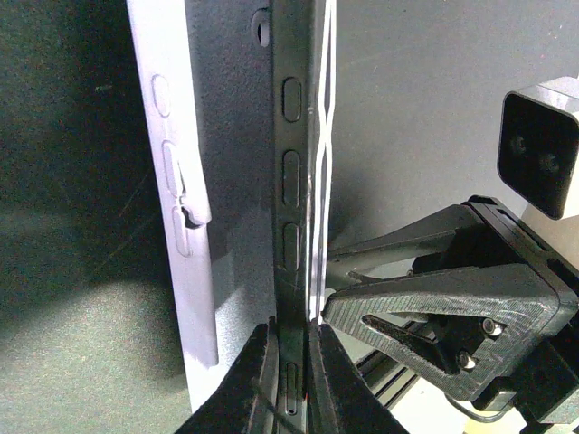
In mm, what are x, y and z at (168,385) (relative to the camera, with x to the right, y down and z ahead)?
(-42, 57, 122)

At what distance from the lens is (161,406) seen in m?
0.122

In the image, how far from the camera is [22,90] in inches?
2.77

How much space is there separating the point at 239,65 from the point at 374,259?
0.103 meters

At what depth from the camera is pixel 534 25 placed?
282 millimetres

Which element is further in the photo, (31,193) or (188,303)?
(188,303)

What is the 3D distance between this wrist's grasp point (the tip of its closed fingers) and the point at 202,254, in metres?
0.034

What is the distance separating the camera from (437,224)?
0.540 feet

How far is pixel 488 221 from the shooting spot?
0.163 metres

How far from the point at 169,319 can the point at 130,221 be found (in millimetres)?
37

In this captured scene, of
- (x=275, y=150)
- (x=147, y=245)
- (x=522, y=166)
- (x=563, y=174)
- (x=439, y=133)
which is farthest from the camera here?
(x=439, y=133)

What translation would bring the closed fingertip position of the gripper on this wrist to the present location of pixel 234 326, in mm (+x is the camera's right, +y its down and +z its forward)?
(-22, 7, 39)

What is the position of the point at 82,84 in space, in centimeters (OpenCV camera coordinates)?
(-4.6, -3.0, 7.7)

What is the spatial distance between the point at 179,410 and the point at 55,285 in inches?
2.80

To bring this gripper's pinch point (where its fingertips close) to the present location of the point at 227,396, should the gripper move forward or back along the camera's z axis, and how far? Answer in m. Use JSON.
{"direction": "back", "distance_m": 0.038}

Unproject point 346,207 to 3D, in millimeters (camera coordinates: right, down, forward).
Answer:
(26, -6, 166)

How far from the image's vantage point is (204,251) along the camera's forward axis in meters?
0.098

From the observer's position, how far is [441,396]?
1.533 feet

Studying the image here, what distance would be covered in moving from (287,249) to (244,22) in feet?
0.198

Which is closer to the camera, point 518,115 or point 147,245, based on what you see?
point 147,245

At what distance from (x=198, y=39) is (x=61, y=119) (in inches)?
1.42

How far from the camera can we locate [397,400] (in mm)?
328

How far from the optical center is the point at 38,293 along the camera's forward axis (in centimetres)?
8.4

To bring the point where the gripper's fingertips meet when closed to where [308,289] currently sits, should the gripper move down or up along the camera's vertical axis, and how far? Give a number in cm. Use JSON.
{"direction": "up", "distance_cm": 1.8}

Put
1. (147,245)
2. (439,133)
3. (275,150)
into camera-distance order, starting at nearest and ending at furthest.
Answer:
(275,150) < (147,245) < (439,133)

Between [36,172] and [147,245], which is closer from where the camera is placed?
[36,172]
